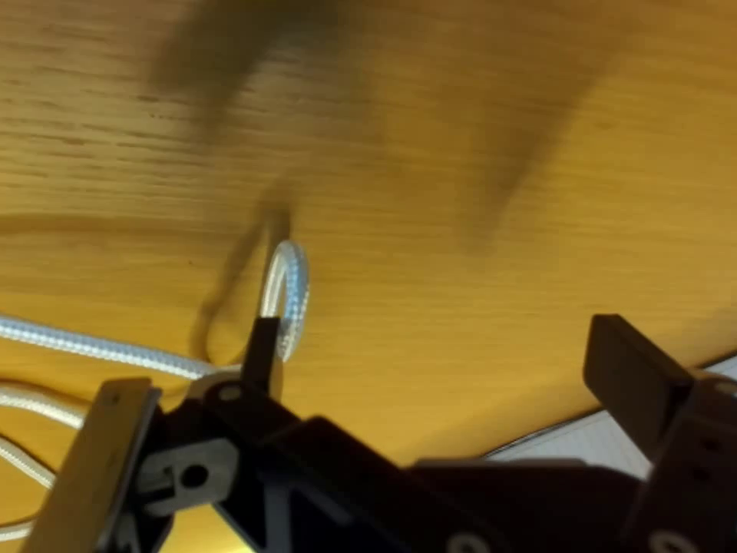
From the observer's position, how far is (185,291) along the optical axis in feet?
0.615

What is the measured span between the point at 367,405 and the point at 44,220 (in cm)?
17.1

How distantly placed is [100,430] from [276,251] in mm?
91

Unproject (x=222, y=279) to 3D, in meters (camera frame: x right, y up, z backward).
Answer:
(-0.049, -0.001, -0.187)

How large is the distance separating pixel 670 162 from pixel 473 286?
7.7 cm

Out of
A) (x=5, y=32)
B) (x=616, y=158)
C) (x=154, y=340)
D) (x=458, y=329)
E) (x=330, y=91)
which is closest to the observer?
(x=5, y=32)

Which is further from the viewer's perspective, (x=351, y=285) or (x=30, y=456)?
(x=30, y=456)

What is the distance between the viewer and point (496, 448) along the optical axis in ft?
1.149

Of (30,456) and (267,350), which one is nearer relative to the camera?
(267,350)

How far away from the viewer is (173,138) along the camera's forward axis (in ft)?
0.471

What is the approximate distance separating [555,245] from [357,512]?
157mm

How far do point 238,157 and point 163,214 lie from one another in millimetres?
29

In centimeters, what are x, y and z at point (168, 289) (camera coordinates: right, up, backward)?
(-6.7, -0.5, -18.5)

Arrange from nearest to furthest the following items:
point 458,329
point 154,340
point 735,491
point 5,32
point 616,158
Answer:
point 735,491
point 5,32
point 616,158
point 154,340
point 458,329

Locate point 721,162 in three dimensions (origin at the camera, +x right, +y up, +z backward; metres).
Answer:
(0.118, 0.038, -0.196)

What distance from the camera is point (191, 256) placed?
17.6cm

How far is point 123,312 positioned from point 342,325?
8.1 centimetres

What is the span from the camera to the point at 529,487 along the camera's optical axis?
9.0cm

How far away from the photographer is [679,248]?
229 millimetres

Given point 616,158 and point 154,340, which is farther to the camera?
point 154,340

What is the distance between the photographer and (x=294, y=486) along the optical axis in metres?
0.089

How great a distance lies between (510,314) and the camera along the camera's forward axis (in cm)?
24.0

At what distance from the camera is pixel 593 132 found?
0.568 feet
